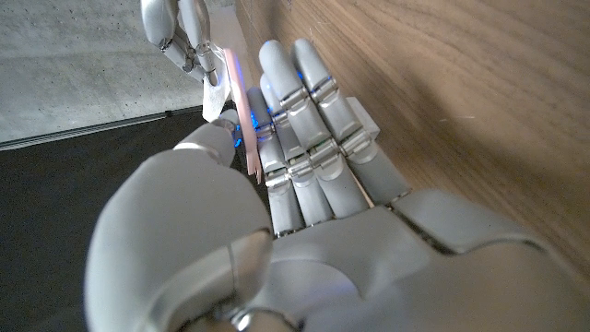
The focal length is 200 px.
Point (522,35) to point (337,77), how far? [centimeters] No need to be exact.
roughly 17 centimeters
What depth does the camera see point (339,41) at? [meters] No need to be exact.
roughly 0.25 meters
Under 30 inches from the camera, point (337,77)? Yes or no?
yes
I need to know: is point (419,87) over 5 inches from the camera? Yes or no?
yes
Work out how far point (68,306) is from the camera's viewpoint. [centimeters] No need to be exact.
roughly 45 centimeters
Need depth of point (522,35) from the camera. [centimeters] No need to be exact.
roughly 11 centimeters
